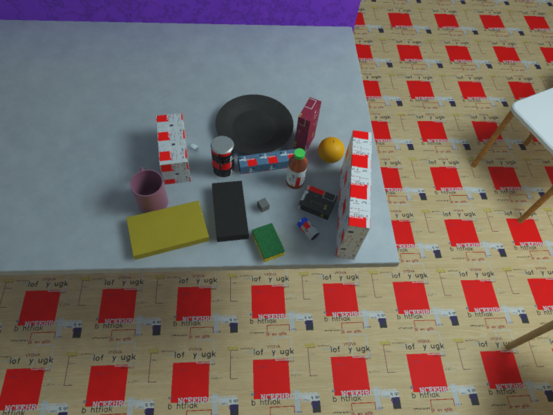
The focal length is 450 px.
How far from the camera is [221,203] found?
128.5 cm

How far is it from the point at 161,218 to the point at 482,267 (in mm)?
1616

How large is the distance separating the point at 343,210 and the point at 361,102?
519mm

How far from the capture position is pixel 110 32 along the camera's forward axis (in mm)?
1665

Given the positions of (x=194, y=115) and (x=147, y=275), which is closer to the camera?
(x=194, y=115)

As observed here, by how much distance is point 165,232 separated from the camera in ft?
4.05

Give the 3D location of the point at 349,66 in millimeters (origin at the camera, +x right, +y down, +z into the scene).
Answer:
(266, -515, 1652)

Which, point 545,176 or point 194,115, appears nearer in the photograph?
point 194,115

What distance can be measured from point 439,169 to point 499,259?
56.3 cm

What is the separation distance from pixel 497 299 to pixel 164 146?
5.475 ft

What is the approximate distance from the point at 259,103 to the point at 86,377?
4.195 ft

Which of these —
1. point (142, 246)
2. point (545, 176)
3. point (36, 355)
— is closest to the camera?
point (142, 246)

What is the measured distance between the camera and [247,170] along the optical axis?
136.7 cm

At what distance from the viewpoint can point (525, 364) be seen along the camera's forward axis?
6.386 feet

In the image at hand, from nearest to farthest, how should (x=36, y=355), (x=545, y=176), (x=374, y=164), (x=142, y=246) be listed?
(x=142, y=246), (x=374, y=164), (x=36, y=355), (x=545, y=176)

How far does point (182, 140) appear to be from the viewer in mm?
1305

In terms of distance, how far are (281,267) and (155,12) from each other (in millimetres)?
1082

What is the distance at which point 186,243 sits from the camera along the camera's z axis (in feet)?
4.03

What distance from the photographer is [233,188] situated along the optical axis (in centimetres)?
131.4

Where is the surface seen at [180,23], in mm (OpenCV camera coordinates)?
(-365, -697, 1714)

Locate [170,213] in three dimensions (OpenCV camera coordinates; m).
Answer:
(-0.296, 0.016, 1.265)

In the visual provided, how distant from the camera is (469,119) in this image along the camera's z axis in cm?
266.2
